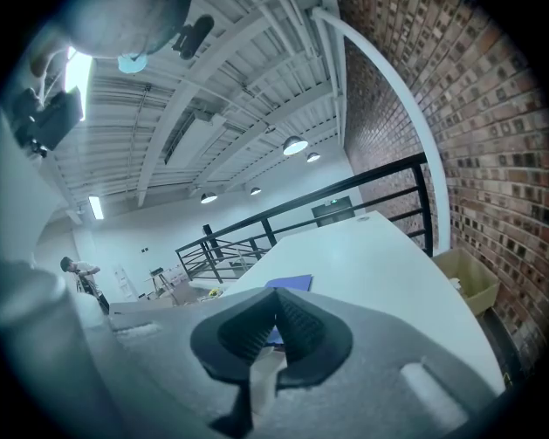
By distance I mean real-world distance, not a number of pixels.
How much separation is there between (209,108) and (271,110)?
4.522 feet

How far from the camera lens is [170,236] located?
11.953 feet

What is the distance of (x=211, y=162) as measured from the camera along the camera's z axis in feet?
11.633

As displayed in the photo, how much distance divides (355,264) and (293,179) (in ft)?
20.595

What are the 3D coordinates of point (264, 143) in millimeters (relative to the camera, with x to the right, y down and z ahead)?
(-314, -2431, 3876)

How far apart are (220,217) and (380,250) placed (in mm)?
5709

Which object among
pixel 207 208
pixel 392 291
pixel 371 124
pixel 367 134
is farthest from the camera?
pixel 207 208

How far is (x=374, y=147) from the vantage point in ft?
5.524

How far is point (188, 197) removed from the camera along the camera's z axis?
444.1 centimetres

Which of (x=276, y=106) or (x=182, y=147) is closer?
(x=182, y=147)

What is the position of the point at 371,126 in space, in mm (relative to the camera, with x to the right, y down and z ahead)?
(1412, -1381, 1423)

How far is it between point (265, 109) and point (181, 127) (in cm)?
172.1

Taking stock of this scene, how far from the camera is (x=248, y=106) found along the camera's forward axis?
2.073m

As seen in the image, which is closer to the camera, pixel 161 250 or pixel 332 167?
pixel 161 250

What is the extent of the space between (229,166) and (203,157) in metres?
1.417

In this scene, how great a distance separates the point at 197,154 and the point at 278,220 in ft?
16.730

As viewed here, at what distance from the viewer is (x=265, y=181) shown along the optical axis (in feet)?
22.212

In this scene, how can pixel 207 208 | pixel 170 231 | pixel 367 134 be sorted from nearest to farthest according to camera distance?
pixel 367 134
pixel 170 231
pixel 207 208

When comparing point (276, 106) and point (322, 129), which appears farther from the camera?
point (322, 129)

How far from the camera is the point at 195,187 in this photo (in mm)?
3901

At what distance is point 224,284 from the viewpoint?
210.5 centimetres

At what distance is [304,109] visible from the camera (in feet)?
7.436

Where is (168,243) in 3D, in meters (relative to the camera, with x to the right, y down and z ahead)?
(-3.412, 0.743, 3.528)
